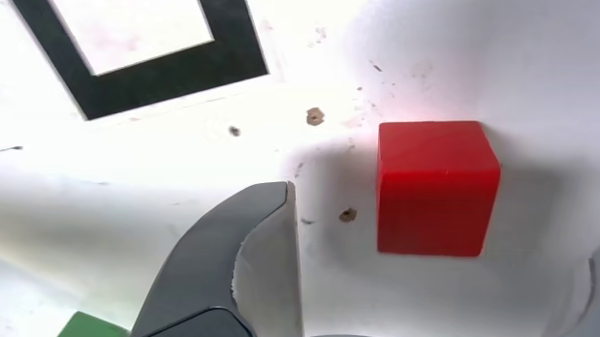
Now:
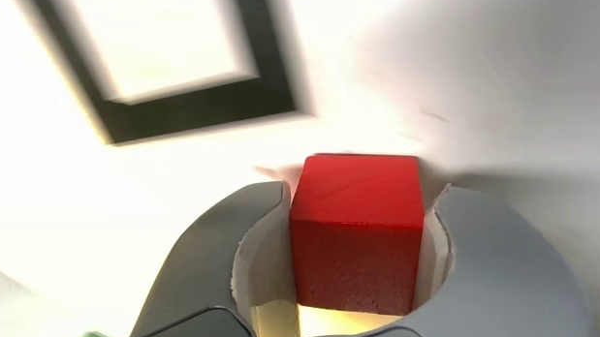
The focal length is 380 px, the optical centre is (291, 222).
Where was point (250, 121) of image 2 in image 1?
[214, 85]
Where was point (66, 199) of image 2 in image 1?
[46, 178]
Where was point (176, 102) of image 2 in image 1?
[145, 72]
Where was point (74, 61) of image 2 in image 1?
[42, 39]
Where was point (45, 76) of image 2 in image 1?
[15, 56]
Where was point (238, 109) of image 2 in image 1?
[203, 75]
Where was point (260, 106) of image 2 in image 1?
[222, 69]
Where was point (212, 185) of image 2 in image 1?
[185, 150]
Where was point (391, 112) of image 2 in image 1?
[338, 66]
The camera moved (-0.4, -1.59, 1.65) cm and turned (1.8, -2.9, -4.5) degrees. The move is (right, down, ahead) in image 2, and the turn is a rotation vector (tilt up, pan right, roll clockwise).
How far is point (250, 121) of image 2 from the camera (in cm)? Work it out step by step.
Same point in image 1: (214, 85)
Lens distortion: small
Without the rotation = (214, 85) rotated by (-1.8, 2.9, 4.5) degrees = (245, 95)
Parallax in y = 95 - 121 = -26 px
Pixels from centre = 95 - 222 = -127 px
Depth = (focal length × move down - pixels from centre × move ahead) / parallax = (380 × (-1.59) - (-127) × 1.65) / (-26) = (-604.2 - (-209.55)) / (-26) = -394.65 / (-26) = 15.2 cm
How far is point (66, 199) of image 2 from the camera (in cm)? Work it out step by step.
Same point in image 1: (46, 178)
Lens distortion: small
Without the rotation = (46, 178) rotated by (-1.8, 2.9, 4.5) degrees = (77, 174)
Parallax in y = 174 - 199 = -25 px
Pixels from centre = 174 - 222 = -48 px
Depth = (focal length × move down - pixels from centre × move ahead) / parallax = (380 × (-1.59) - (-48) × 1.65) / (-25) = (-604.2 - (-79.2)) / (-25) = -525 / (-25) = 21.0 cm
